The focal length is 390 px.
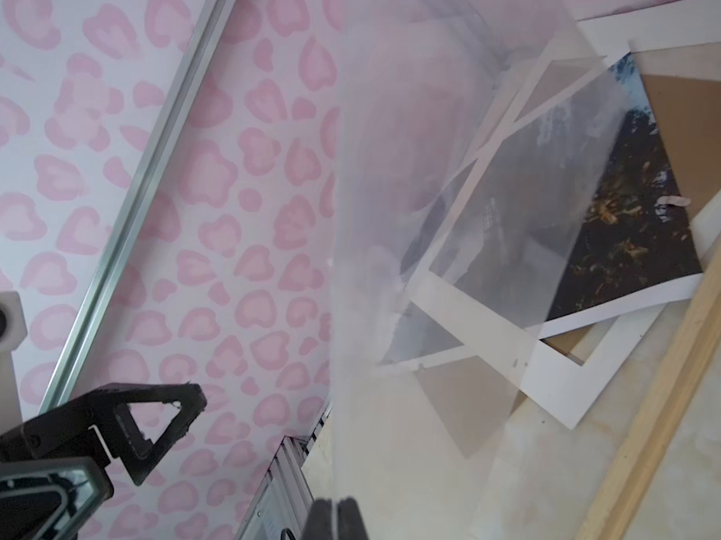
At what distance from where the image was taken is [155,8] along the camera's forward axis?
18.91 inches

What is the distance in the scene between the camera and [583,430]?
0.353 metres

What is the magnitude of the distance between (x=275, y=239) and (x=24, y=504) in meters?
0.490

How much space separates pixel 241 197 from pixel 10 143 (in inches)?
11.04

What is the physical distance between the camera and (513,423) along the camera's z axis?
15.84 inches

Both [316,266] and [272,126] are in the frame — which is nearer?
[272,126]

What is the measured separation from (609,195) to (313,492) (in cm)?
55.2

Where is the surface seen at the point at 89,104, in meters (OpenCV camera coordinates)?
(-0.339, -0.193, 0.473)

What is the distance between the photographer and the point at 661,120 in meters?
0.412

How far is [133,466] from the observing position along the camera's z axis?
23.8 centimetres

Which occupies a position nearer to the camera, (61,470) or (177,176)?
(61,470)

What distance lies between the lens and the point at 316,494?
593 millimetres

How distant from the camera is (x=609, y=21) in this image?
20.12 inches

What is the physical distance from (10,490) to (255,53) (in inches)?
21.41

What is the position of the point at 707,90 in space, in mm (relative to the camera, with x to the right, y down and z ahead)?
(313, -151, 392)

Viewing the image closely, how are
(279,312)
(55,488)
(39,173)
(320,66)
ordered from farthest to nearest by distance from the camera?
(279,312) > (320,66) > (39,173) > (55,488)

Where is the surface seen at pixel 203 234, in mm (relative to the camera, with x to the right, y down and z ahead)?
(-238, -48, 575)

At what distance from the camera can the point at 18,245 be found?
47.4cm

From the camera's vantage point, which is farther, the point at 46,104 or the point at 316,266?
the point at 316,266

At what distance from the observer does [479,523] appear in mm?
387

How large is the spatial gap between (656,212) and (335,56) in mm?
447

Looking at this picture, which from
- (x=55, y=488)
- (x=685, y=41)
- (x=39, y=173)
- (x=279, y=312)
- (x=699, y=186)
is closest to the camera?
(x=55, y=488)

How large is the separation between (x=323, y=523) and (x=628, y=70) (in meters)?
0.541
